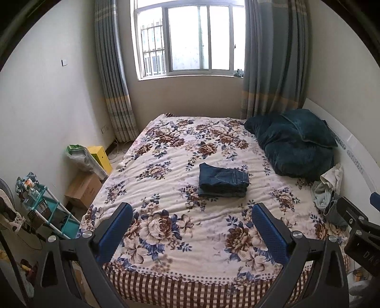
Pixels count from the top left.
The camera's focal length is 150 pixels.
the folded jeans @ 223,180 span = 28.4 centimetres
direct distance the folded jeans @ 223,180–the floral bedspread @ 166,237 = 42.3 centimetres
